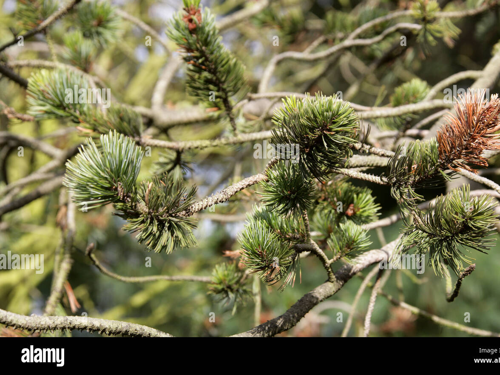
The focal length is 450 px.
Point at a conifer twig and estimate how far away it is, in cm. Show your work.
Position in the image: (141, 277)
Edge pixels: (84, 253), (210, 282)
Span in pixels = √((210 - 84)² + (282 - 253)²) = 129 px
Real span ≈ 19.1 cm
Depth = focal length · real span / span in pixels = 450 · 19.1 / 129 = 66.6 cm
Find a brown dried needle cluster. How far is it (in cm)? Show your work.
Position in the image: (473, 131)
Edge pixels: (444, 168), (499, 98)
Span in pixels = √((499 - 444)² + (168 - 98)²) = 89 px
Real span ≈ 8.5 cm
Depth = focal length · real span / span in pixels = 450 · 8.5 / 89 = 43.0 cm
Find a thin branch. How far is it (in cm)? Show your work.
Position in the image: (319, 294)
Edge pixels: (232, 336), (398, 241)
Span in pixels = √((398 - 232)² + (336 - 241)²) = 191 px
Real span ≈ 21.6 cm
Depth = focal length · real span / span in pixels = 450 · 21.6 / 191 = 50.9 cm
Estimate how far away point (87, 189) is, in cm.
42.1
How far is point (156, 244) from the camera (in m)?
0.46
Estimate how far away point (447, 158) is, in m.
0.44
